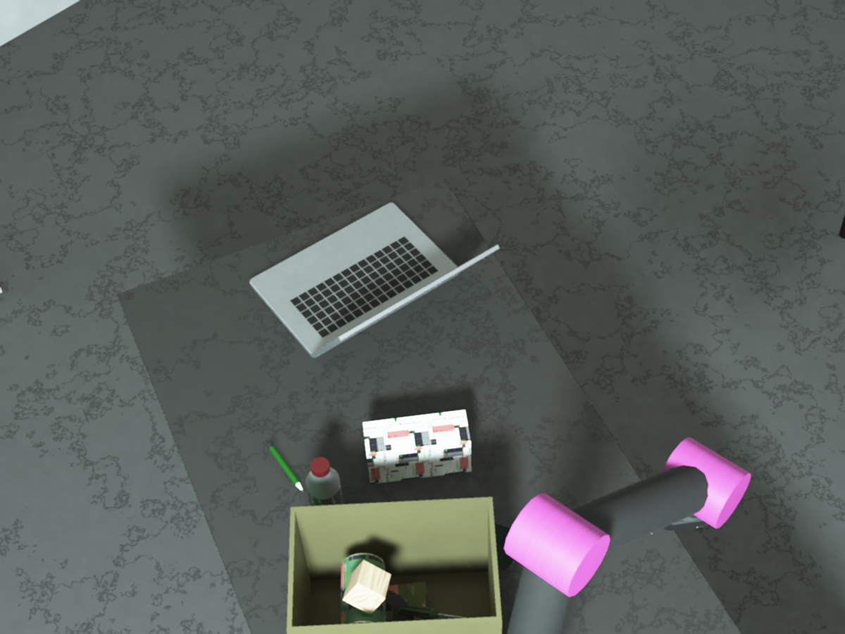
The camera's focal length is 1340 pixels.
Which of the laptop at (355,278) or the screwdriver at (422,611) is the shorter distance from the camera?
screwdriver
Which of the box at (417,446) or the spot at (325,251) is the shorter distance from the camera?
box at (417,446)
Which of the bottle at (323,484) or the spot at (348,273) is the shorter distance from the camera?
bottle at (323,484)
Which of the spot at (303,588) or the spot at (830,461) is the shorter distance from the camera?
spot at (303,588)
